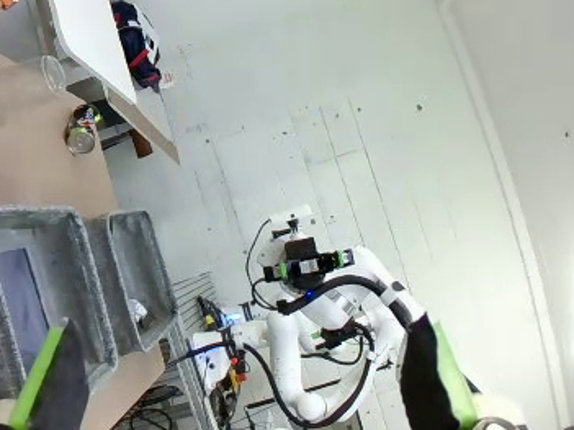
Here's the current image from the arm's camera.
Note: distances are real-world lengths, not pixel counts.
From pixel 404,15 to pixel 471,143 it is 0.93 metres.
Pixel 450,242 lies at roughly 3.69 metres from the camera.
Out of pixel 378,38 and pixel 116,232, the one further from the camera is pixel 378,38.
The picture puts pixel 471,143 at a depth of 3.70 metres.
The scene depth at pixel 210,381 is 2.06 metres.
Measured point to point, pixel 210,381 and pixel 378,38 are 2.53 metres apart.
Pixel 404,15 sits 3.69 metres from the camera.
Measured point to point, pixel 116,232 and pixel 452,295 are 2.98 metres apart.
